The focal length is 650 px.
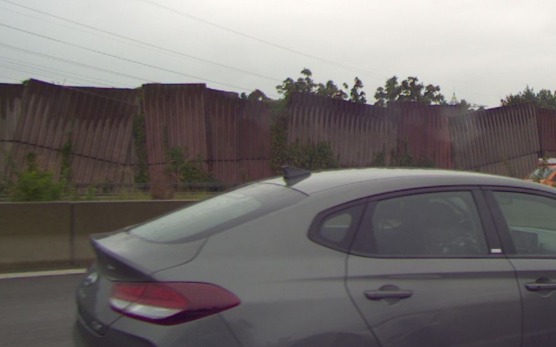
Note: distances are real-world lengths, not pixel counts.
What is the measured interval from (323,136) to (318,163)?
1.45 metres

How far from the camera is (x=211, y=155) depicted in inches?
1268

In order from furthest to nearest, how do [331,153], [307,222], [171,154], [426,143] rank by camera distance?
1. [426,143]
2. [331,153]
3. [171,154]
4. [307,222]

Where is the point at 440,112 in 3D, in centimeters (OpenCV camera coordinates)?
(950, -345, 3678)

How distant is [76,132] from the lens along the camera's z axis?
29918 mm

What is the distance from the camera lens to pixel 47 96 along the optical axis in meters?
29.5

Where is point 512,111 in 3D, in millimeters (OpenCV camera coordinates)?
(14503, -3669, 38398)

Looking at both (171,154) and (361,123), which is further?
(361,123)

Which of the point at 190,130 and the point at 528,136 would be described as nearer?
the point at 190,130

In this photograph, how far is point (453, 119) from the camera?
3701 centimetres

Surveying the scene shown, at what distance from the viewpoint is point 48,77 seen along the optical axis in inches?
1163

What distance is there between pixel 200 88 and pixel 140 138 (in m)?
3.55

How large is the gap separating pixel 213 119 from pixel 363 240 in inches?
1163

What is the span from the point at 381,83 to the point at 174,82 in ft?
52.8

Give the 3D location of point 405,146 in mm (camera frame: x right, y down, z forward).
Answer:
(7275, -1476, 36115)

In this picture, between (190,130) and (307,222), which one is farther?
(190,130)

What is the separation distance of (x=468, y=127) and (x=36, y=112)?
22.8m

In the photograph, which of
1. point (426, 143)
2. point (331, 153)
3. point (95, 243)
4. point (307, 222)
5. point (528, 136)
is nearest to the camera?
point (95, 243)

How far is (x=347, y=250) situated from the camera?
2.94 meters

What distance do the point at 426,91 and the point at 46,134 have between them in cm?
2293

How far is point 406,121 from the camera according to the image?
36.2 m

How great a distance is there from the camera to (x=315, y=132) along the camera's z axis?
3386 cm

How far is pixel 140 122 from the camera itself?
102 feet
